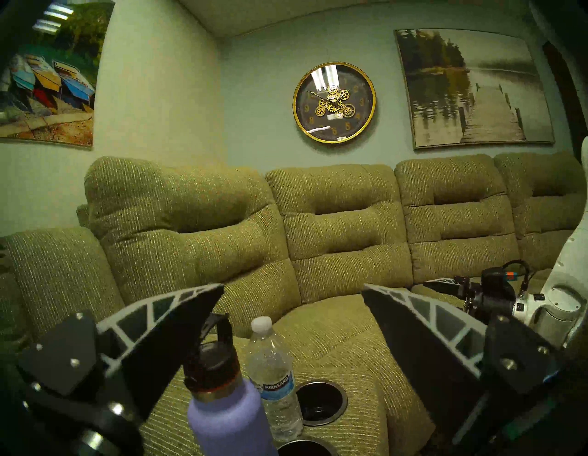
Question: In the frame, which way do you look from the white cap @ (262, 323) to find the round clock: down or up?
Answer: up

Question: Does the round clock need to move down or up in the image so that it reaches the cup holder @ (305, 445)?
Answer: down

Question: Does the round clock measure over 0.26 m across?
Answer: yes

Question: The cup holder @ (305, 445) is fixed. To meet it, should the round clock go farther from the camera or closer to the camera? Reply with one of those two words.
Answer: closer

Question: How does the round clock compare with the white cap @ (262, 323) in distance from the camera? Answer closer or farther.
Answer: farther

